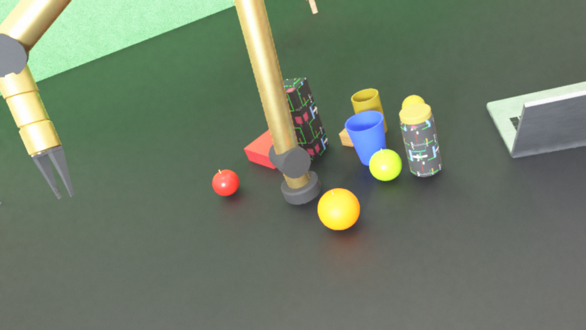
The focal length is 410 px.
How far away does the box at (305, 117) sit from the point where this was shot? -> 99.4 cm.
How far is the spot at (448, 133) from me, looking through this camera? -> 95.3 cm.
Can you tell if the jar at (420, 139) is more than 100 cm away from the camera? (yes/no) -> No.
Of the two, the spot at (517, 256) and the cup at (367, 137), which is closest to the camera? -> The spot at (517, 256).
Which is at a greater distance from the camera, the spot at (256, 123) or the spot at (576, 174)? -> The spot at (256, 123).
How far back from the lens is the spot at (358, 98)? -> 104.6 cm.
